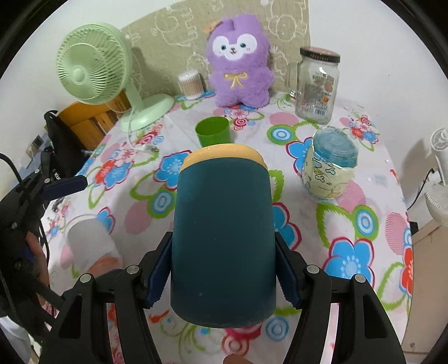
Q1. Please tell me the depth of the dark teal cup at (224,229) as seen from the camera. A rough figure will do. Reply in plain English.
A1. It's about 8cm away.

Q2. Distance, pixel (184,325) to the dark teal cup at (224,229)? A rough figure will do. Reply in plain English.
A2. About 15cm apart.

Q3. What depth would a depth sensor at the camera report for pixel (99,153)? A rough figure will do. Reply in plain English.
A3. That's 37cm.

